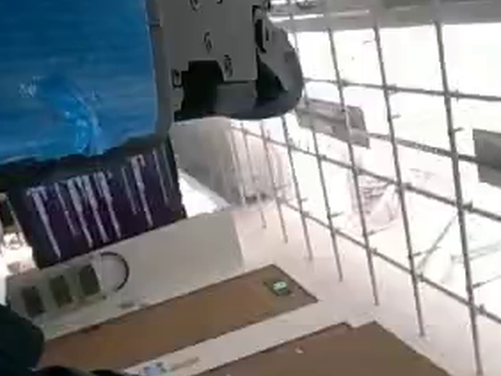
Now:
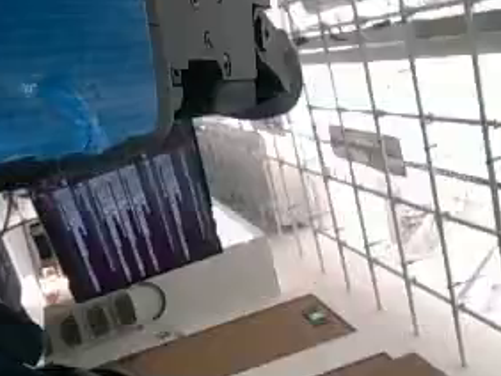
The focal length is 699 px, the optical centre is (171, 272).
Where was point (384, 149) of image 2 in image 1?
[348, 120]
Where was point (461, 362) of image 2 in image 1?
[419, 331]
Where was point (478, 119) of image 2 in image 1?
[441, 90]
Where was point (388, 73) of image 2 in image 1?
[352, 43]
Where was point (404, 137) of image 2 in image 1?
[367, 108]
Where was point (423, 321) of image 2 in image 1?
[383, 291]
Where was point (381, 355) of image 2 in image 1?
[342, 324]
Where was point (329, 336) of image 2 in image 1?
[291, 305]
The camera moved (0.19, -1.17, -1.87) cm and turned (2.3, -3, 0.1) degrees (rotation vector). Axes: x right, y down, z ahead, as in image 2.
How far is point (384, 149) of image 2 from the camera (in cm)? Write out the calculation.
Match in image 1: (348, 120)
Lens distortion: small
Without the rotation = (348, 120) rotated by (-2.3, 3, -0.1) degrees = (386, 147)
Shift in x = 386 − 384 = 2 px, too small to triangulate
Depth ≈ 448.3 cm
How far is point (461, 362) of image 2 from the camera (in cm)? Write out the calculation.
Match in image 1: (419, 331)
Lens distortion: small
Without the rotation = (419, 331) rotated by (-2.3, 3, -0.1) degrees = (462, 360)
Shift in y = 360 − 362 = -2 px, too small to triangulate
Depth ≈ 394.0 cm
